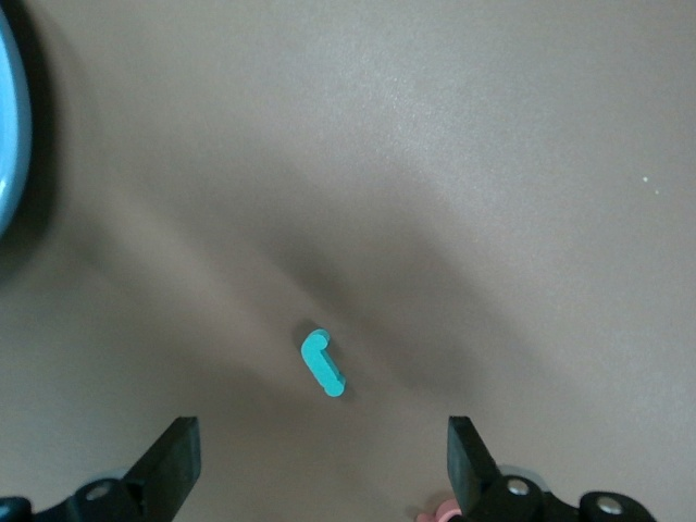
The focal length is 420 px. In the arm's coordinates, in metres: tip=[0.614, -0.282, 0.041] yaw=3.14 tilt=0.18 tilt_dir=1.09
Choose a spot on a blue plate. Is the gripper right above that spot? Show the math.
Blue plate: at (15, 179)
Spot straight below the gripper: (336, 374)
Gap right in the image ≈ -0.136 m
Gap up in the image ≈ 0.095 m
Image right, in the arm's axes = (cos(yaw), sin(yaw)) = (cos(3.14), sin(3.14)) = (-1.000, 0.002)
Image up, in the arm's axes = (-sin(yaw), cos(yaw)) = (-0.002, -1.000)
Move = gap right * image right + gap up * image up = -0.136 * (-1.000, 0.002) + 0.095 * (-0.002, -1.000) = (0.136, -0.095) m
Goal = tip + move = (0.614, -0.282) + (0.136, -0.095) = (0.750, -0.377) m
Distance to move = sqrt(0.136^2 + (-0.095)^2) = 0.166 m
Lined up (within 0.02 m)? 0.166 >= 0.02, so no
